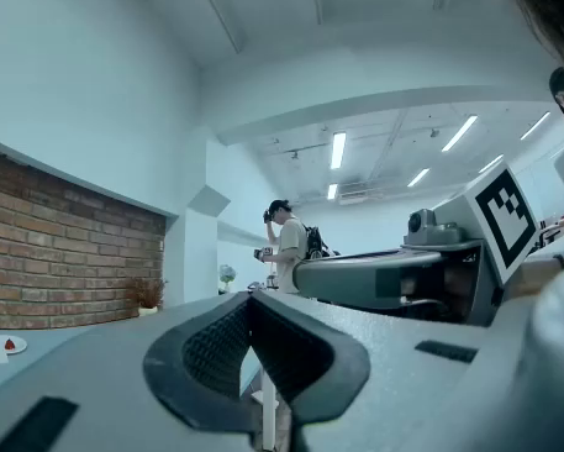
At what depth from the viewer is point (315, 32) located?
130.1 centimetres

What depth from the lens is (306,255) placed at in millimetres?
1679

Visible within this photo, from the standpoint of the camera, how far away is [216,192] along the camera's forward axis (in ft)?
4.288

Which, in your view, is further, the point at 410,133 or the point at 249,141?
the point at 410,133

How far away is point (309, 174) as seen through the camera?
4464mm

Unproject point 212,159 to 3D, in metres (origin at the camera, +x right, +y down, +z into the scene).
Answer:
(-0.517, -0.501, 1.288)

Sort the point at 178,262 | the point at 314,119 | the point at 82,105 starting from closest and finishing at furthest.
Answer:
1. the point at 82,105
2. the point at 178,262
3. the point at 314,119

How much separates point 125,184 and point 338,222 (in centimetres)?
537.7

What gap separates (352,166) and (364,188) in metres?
1.219

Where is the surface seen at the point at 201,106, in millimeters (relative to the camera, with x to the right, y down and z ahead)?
(-723, -1119, 1423)

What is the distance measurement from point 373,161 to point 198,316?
5.021 meters

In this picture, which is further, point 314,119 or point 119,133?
point 314,119

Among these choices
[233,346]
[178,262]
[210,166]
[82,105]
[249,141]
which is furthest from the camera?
[249,141]

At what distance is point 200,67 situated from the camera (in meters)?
1.469

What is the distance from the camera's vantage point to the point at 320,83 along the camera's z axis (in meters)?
1.217

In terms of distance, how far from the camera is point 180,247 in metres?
1.127

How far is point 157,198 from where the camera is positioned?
3.185 feet

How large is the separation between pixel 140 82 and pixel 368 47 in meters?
1.855

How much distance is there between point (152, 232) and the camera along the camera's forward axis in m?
1.056

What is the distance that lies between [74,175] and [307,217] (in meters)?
5.446

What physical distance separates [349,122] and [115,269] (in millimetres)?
3566

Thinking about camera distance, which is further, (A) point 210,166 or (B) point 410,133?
(B) point 410,133

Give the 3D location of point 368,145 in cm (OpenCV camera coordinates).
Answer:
(183.5, -160.7, 357.7)
